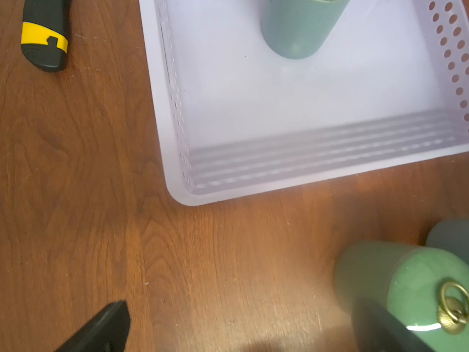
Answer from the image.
How far is it from the fingertips to the basket seen at 411,89? Tell me briefly.

Right now, the basket seen at 411,89 is 316mm from the gripper tips.

